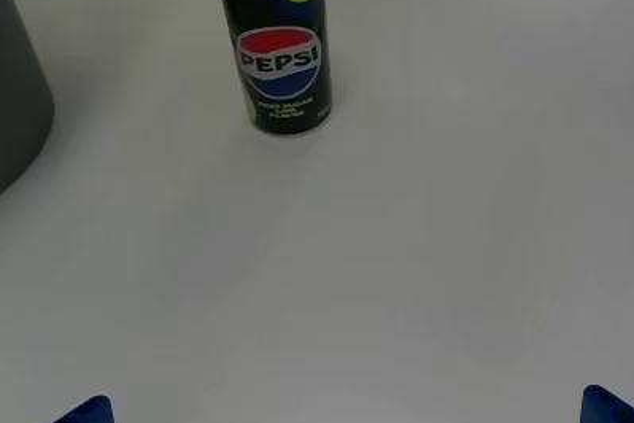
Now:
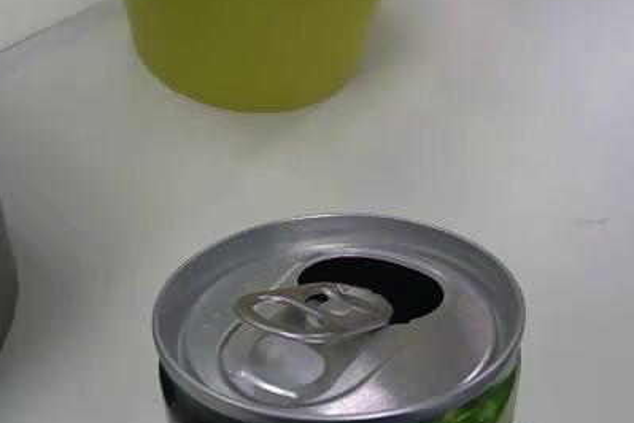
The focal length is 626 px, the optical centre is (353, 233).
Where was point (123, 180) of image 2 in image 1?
[99, 12]
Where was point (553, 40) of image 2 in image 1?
out of view
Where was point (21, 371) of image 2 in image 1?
[68, 130]
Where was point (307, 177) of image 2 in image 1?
out of view
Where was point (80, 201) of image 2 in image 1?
[72, 32]
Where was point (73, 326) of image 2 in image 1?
[95, 98]
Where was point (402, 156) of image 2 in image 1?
out of view
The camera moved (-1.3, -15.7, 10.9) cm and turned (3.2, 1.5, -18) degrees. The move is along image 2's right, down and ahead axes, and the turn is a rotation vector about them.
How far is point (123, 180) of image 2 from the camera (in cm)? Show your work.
Match in image 1: (99, 12)
Lens distortion: small
With the camera's turn undone = (99, 12) rotated by (-3.2, -1.5, 18) degrees = (160, -21)
Parallax in y = -21 - 180 = -201 px
Pixels from centre = -21 - 233 = -254 px
Depth = (focal length * move down - pixels from centre * move ahead) / parallax = (626 * (-15.7) - (-254) * 10.9) / (-201) = (-9828.2 - (-2768.6)) / (-201) = -7059.6 / (-201) = 35.1 cm
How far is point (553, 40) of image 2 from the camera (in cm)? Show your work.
Match in image 1: out of view, so can't triangulate
Depth: about 50.5 cm
